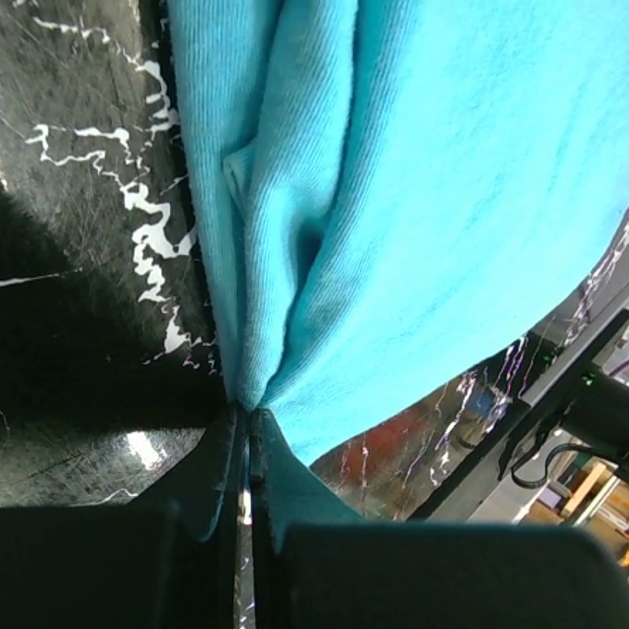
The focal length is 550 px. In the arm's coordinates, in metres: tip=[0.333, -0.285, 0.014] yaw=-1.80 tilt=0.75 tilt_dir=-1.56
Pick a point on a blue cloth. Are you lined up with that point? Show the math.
Blue cloth: pixel (414, 169)
Where the gripper would land if lowered vertically: (235, 406)
Error right in the picture: about 0.027 m
Error up in the picture: about 0.068 m
Picture right, in the arm's axes = (cos(yaw), sin(yaw)) = (cos(-1.80), sin(-1.80)) = (-0.227, -0.974)
Picture up, in the arm's axes = (-sin(yaw), cos(yaw)) = (0.974, -0.227)
Move = error right * picture right + error up * picture up = 0.027 * (-0.227, -0.974) + 0.068 * (0.974, -0.227) = (0.060, -0.042) m
New position = tip + move = (0.333, -0.285) + (0.060, -0.042) = (0.393, -0.327) m
Length of the move = sqrt(0.060^2 + (-0.042)^2) = 0.073 m
Lined up (within 0.02 m)? 0.073 >= 0.02, so no
